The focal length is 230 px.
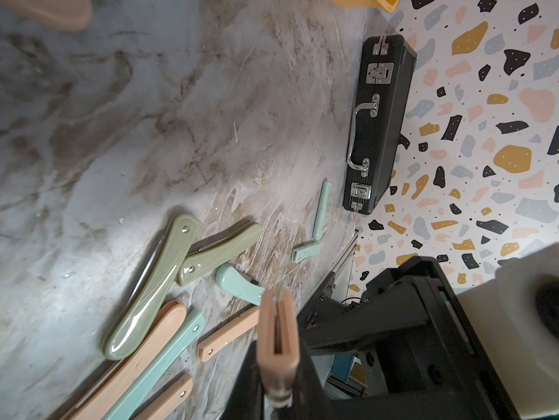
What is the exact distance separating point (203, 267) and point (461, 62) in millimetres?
619

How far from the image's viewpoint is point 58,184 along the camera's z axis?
0.112 meters

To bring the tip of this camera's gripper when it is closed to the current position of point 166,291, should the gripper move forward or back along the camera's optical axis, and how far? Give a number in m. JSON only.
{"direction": "forward", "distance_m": 0.072}

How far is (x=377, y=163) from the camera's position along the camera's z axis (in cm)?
44.9

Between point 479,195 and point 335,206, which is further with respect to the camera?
point 479,195

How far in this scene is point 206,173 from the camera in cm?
18.5

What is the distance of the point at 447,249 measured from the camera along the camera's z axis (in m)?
0.610

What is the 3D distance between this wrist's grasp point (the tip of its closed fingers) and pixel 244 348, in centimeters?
23.8

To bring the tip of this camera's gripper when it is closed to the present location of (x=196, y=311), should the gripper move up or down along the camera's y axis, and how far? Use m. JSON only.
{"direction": "down", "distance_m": 0.029}

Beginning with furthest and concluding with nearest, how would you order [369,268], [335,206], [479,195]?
[369,268]
[479,195]
[335,206]

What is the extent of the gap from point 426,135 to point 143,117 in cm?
60.8

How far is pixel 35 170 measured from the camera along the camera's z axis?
0.105 metres

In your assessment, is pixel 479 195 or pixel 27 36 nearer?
pixel 27 36

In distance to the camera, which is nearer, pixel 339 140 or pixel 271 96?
pixel 271 96

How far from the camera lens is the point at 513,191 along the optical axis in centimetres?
51.3

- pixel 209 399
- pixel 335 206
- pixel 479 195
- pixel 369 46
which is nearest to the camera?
pixel 209 399

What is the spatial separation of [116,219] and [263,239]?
161mm

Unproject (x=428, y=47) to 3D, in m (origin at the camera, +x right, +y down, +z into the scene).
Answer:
(0.315, -0.321, 0.511)

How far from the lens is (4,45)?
9.1cm

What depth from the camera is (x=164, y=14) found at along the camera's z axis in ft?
0.446

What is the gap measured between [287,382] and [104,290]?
128 mm

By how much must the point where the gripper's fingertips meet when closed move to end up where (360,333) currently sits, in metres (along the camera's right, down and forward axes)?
(0.040, 0.003, 0.021)

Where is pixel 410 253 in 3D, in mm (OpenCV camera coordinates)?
(367, 115, 659)

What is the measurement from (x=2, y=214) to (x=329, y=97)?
0.338 metres

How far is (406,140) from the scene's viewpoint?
58.3 cm

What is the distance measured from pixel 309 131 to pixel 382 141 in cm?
19.2

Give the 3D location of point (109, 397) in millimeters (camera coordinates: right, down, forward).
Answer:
(-109, 113, 147)
